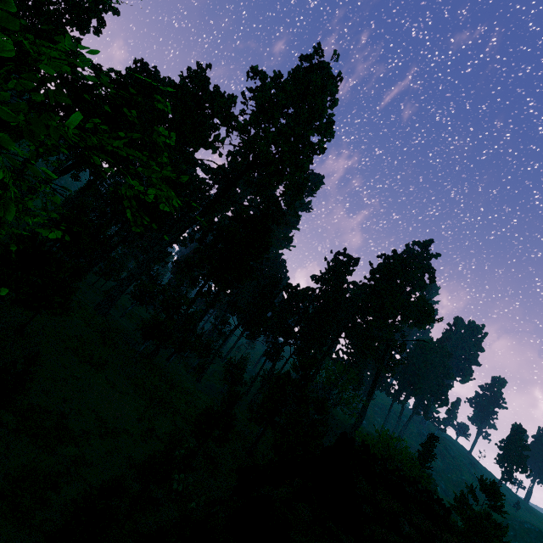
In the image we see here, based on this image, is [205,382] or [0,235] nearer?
[0,235]

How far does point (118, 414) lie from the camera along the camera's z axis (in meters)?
19.2

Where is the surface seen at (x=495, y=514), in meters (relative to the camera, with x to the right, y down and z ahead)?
(58.98, 64.13, 71.62)

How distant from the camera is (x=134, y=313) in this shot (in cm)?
5312

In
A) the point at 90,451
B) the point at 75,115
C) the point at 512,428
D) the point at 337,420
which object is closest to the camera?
the point at 75,115

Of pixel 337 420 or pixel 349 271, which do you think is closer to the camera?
pixel 349 271

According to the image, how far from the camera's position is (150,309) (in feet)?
237

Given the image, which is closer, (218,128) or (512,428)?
(218,128)

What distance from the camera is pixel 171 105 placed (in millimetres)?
40938

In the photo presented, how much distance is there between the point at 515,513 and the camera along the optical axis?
79625 mm

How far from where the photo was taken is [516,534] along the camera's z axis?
66.8 m

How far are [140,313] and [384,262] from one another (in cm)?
5391

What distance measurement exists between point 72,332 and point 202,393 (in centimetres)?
1991

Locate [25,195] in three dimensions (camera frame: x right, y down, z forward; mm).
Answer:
(-30929, -9562, 34188)

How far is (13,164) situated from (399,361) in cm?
5843

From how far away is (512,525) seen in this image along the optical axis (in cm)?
6931

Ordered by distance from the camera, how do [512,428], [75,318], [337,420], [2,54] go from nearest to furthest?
[2,54]
[75,318]
[337,420]
[512,428]

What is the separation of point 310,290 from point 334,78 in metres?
38.4

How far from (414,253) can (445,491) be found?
6754cm

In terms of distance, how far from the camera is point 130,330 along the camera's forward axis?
4116cm

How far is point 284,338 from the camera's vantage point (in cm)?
5097

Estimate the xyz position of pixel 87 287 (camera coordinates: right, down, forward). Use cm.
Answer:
(-2943, 251, 4350)

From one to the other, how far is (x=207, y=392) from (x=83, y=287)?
24414mm
